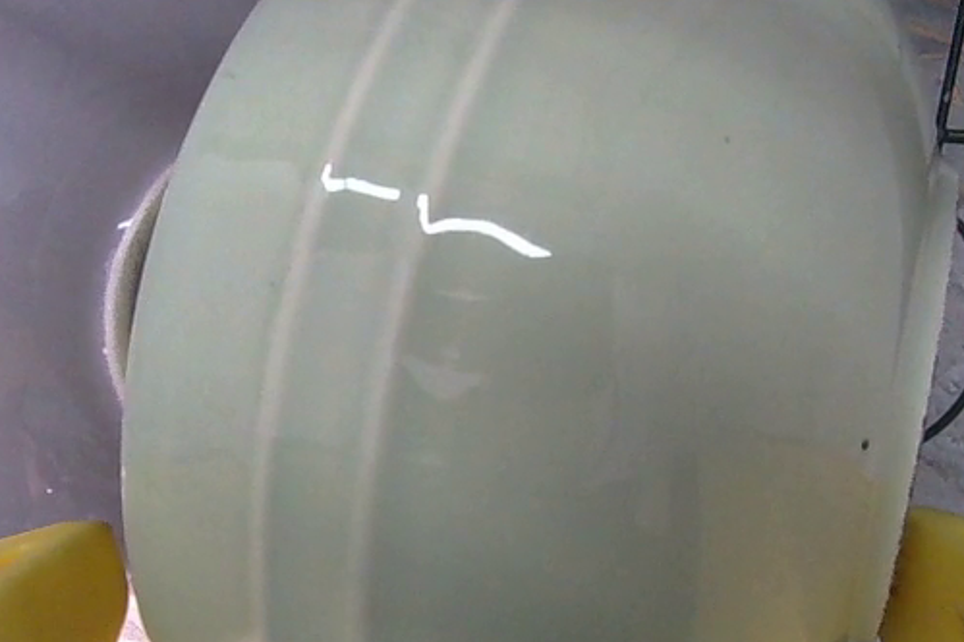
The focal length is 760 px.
The lateral correction needed for the lavender bowl at (x=0, y=227) is to the left.
Looking down the gripper's axis, the fingertips are behind the lavender bowl at (x=0, y=227) by 3.8 centimeters.
The gripper-frame move from the fingertips to the pale bowl at (x=522, y=285) is 0.2 centimeters to the right, 4.4 centimeters up and 1.5 centimeters back.
In image space, the end effector points at the lavender bowl at (x=0, y=227) after moving up.
